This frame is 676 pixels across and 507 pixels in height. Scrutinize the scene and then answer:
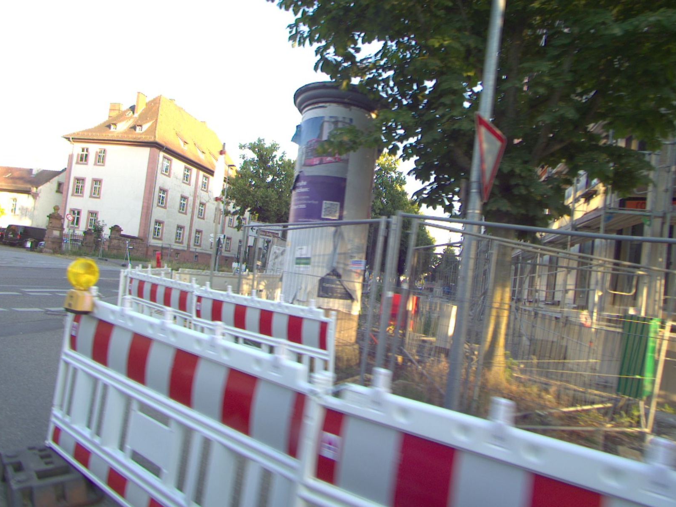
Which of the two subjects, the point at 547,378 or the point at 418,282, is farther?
the point at 547,378

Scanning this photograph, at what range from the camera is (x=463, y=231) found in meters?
3.84

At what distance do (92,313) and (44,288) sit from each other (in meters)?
3.94

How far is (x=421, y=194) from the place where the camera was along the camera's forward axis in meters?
6.02

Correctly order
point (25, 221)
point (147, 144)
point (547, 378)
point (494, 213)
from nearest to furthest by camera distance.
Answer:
point (494, 213), point (547, 378), point (147, 144), point (25, 221)

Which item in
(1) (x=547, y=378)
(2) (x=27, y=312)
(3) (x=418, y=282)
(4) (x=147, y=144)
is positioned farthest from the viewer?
(4) (x=147, y=144)

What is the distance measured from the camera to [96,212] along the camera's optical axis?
4357 centimetres

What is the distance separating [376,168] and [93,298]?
8492 mm

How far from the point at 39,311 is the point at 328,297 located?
235 inches

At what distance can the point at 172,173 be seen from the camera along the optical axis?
149 feet

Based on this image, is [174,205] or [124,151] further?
[174,205]

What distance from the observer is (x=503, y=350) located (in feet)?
17.0

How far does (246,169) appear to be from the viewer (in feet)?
124

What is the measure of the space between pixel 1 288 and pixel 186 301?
781 cm

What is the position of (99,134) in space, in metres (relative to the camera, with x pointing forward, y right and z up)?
(44.41, -25.31, 12.09)

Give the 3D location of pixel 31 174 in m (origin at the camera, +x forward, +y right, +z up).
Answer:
(49.48, -36.36, 9.01)

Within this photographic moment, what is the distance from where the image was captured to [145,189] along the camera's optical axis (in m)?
42.3

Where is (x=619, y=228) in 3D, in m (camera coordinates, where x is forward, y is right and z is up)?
(9.05, 6.08, 0.52)

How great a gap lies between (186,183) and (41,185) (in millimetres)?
15483

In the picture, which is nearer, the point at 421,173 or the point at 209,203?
the point at 421,173

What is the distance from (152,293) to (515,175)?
16.7 ft

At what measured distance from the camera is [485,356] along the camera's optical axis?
5.44 metres

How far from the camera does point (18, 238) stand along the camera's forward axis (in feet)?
122
